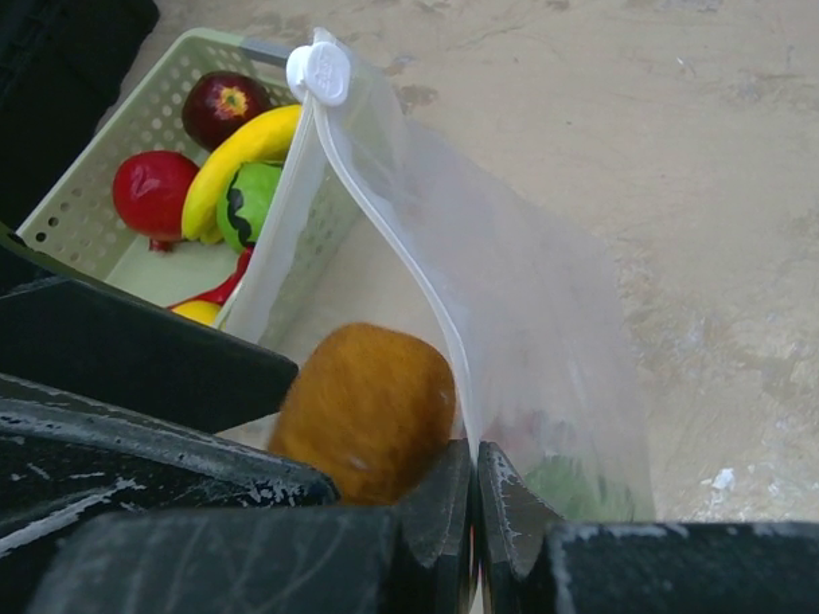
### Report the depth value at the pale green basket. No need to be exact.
0.48 m

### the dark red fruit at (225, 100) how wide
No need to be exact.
0.08 m

